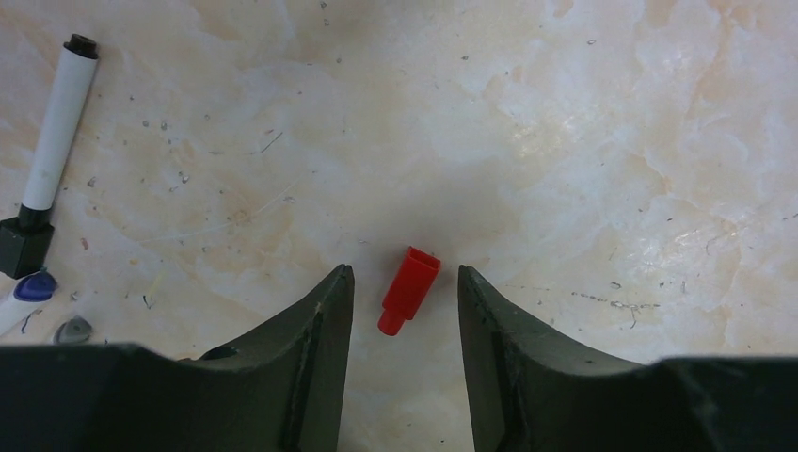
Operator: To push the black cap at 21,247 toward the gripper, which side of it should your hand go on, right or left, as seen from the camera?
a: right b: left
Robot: b
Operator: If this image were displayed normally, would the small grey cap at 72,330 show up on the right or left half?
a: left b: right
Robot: a
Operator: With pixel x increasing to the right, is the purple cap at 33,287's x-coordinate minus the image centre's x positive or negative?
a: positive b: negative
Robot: b
